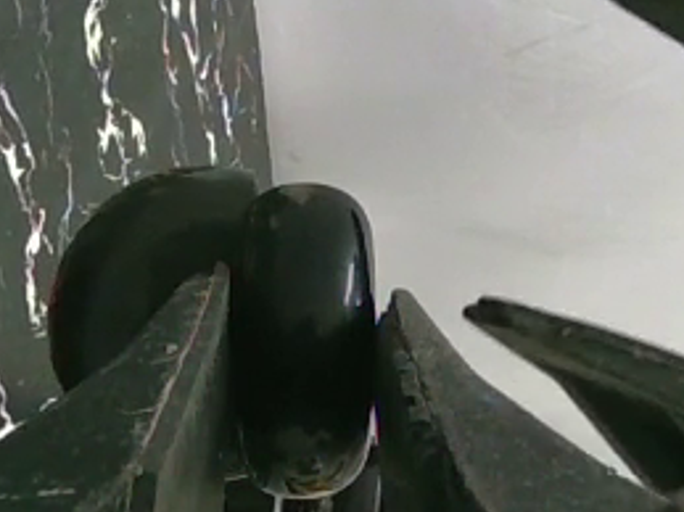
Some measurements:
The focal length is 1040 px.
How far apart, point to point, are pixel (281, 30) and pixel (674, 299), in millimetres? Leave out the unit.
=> 373
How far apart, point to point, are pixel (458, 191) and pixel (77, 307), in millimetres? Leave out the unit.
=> 677
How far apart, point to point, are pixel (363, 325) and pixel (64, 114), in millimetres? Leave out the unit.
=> 357
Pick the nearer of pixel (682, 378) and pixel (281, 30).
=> pixel (682, 378)
